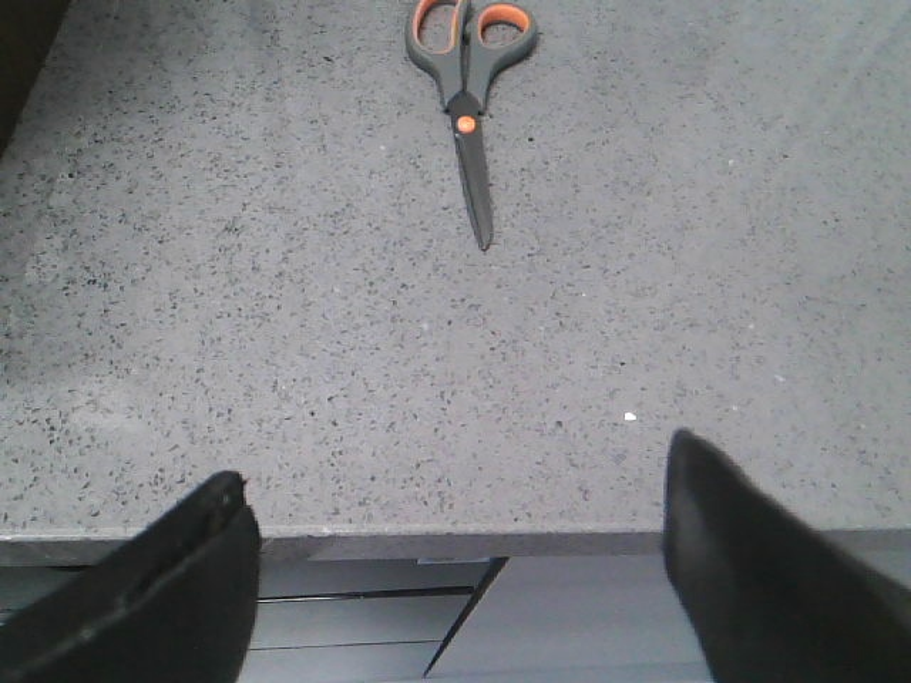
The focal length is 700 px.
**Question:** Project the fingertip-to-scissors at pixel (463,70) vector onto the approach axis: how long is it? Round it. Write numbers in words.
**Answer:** thirty-three centimetres

